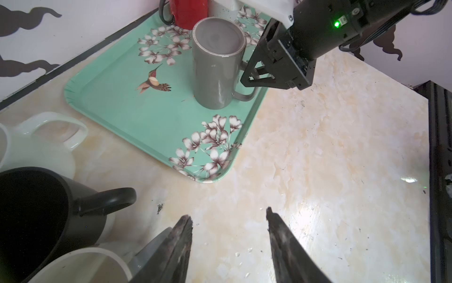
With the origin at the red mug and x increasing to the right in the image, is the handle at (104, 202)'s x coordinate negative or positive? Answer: Negative.
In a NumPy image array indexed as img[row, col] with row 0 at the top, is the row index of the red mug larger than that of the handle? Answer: No.
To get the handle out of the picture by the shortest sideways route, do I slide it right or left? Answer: Left.
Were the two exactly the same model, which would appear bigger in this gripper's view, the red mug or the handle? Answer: The handle.
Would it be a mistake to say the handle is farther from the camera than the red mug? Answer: Yes.
